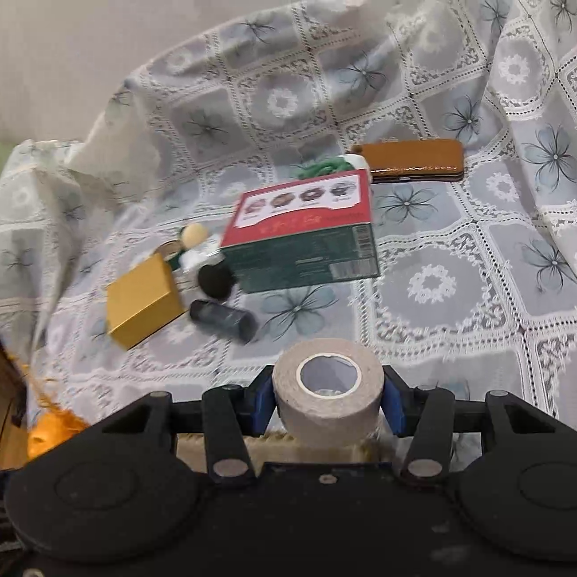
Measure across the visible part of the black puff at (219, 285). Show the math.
True span ≈ 4.1 cm
Opposite edges: (205, 264), (228, 298)
Span in the image = sqrt((228 - 205)^2 + (298 - 264)^2) = 41 px
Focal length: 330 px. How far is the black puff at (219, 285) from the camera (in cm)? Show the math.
Depth = focal length * true span / span in the image = 330 * 4.1 / 41 = 33.0 cm
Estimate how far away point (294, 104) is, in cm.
40.6
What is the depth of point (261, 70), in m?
0.379
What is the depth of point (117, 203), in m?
0.531
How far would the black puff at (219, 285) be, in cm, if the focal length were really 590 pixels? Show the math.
Depth = focal length * true span / span in the image = 590 * 4.1 / 41 = 59.0 cm
